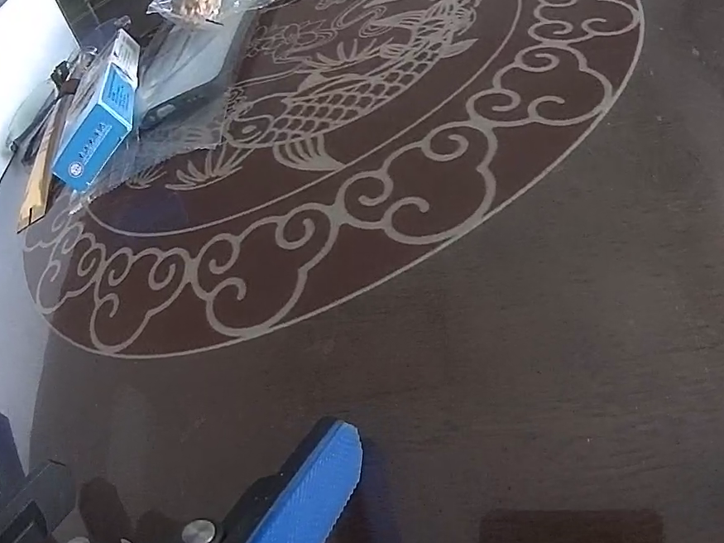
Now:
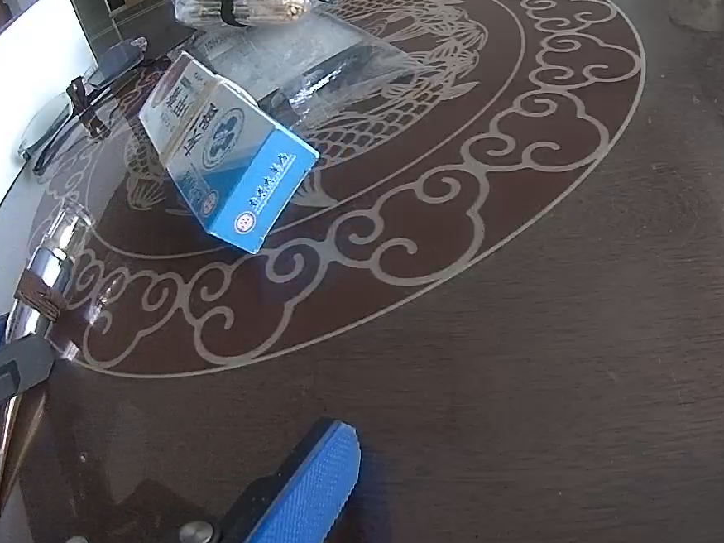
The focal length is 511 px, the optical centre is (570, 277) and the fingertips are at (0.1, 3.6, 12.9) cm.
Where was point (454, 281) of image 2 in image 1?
[469, 236]
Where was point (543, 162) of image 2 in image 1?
[549, 116]
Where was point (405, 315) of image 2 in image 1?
[422, 273]
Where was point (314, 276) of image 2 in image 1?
[325, 239]
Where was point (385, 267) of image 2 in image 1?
[398, 227]
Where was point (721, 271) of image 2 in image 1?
out of view
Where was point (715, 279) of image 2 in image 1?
out of view
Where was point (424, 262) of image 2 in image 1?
[438, 220]
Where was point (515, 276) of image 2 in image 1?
[529, 230]
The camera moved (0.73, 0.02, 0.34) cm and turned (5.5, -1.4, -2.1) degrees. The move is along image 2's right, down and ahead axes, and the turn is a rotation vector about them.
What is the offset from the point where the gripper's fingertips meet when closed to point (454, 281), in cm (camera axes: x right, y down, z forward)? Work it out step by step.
In image 1: (469, 236)
Lens distortion: small
Without the rotation = (469, 236) rotated by (-5.5, 1.4, 2.1) degrees = (483, 282)
Shift in x = 483 − 454 = 29 px
Pixels from centre = 483 − 570 = -87 px
Depth = (focal length × move right − pixels from centre × move ahead) ÷ shift = (511 × 0.73 − (-87) × 0.34) ÷ 29 = (373.03 − (-29.58)) ÷ 29 = 402.61 ÷ 29 = 13.9 cm
Right of the camera = (x − centre x) × depth ÷ focal length = (454 − 570) × 13.9 ÷ 511 = -3.2 cm
Down from the camera = (y − centre y) × depth ÷ focal length = (281 − 277) × 13.9 ÷ 511 = 0.1 cm
Offset = (right, down, depth) − fingertips = (-3.2, 0.1, 13.9) − (0.1, 3.6, 12.9) = (-3.3, -3.5, 1.0) cm
Between the fingers? no
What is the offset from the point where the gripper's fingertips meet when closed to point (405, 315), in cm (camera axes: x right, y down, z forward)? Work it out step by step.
In image 1: (422, 273)
Lens distortion: small
Without the rotation = (422, 273) rotated by (-5.5, 1.4, 2.1) degrees = (434, 317)
Shift in x = 434 − 405 = 29 px
Pixels from centre = 434 − 570 = -136 px
Depth = (focal length × move right − pixels from centre × move ahead) ÷ shift = (511 × 0.73 − (-136) × 0.34) ÷ 29 = (373.03 − (-46.24)) ÷ 29 = 419.27 ÷ 29 = 14.5 cm
Right of the camera ≈ -4.8 cm
Down from the camera ≈ 1.1 cm
Offset = (right, down, depth) − fingertips = (-4.8, 1.1, 14.5) − (0.1, 3.6, 12.9) = (-4.9, -2.5, 1.6) cm
Between the fingers? no
